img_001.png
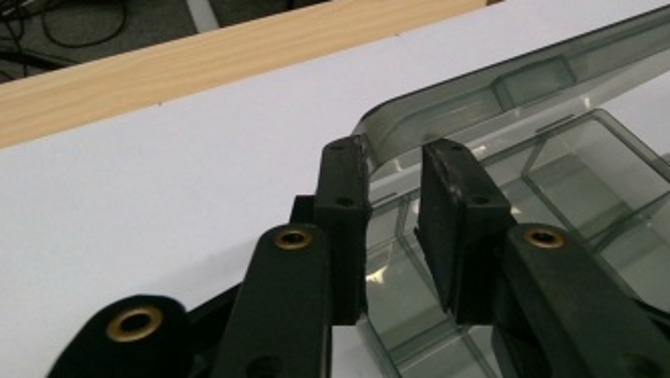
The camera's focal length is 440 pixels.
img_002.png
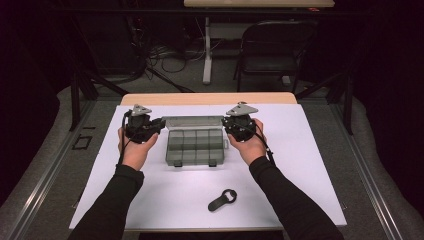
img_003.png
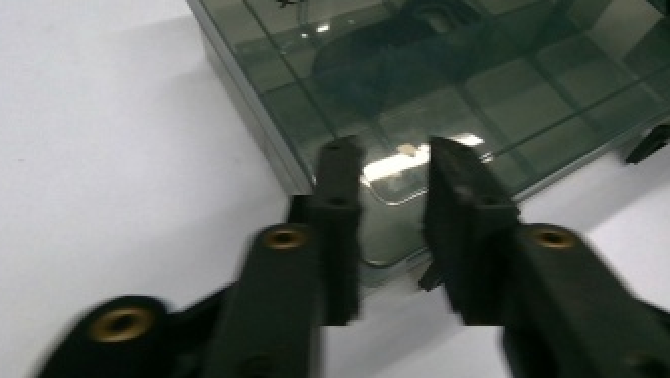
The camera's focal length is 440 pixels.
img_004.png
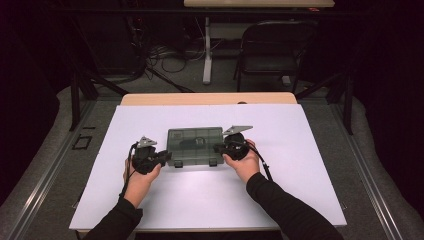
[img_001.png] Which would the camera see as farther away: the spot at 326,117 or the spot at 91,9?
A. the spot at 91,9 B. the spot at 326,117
A.
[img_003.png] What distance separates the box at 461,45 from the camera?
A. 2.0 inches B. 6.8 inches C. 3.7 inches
B.
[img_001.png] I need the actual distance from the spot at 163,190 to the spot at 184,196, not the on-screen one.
0.5 inches
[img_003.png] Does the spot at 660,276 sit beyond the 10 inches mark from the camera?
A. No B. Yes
A.
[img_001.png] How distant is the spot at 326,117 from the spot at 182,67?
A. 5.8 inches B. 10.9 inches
A.
